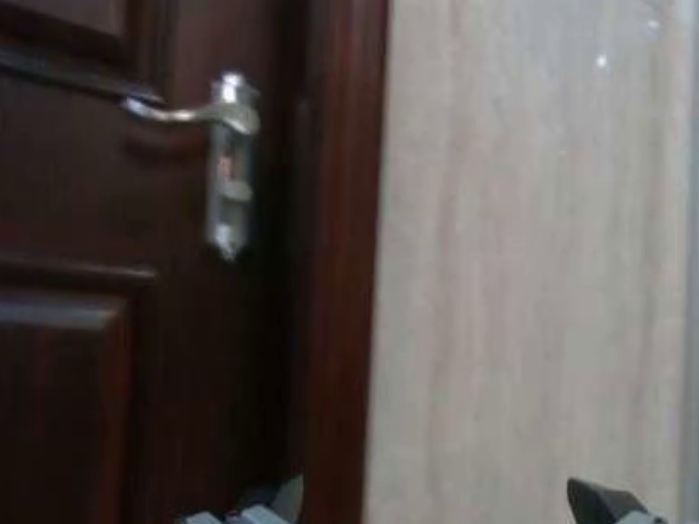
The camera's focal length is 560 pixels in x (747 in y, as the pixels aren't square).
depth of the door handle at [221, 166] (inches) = 23.8
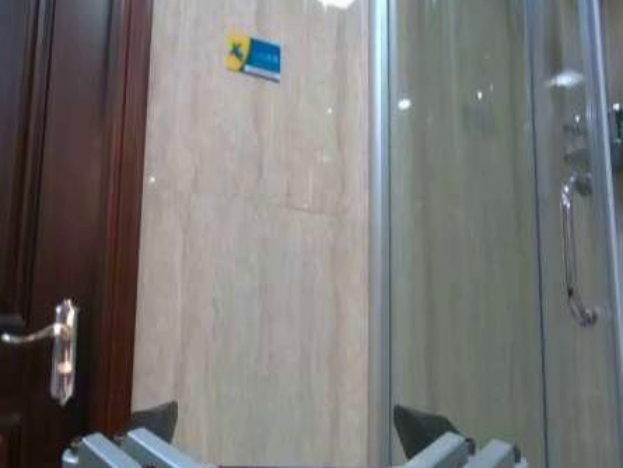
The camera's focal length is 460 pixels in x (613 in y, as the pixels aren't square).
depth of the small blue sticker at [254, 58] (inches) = 39.3
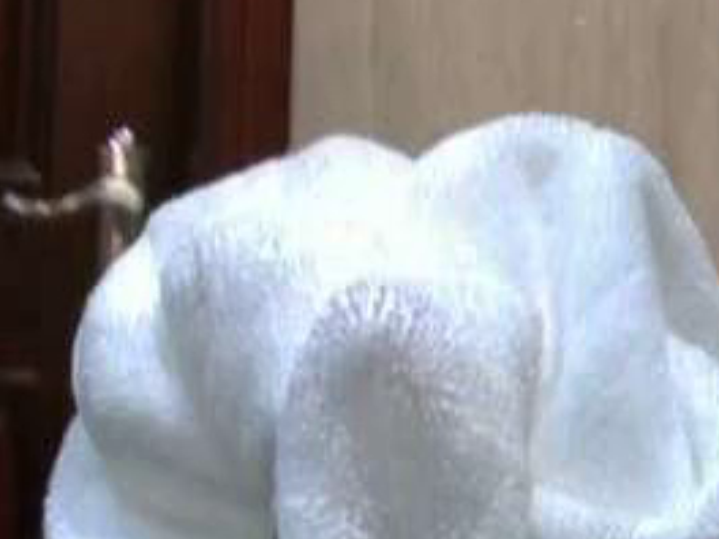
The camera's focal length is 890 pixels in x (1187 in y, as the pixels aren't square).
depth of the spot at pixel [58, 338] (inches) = 30.9
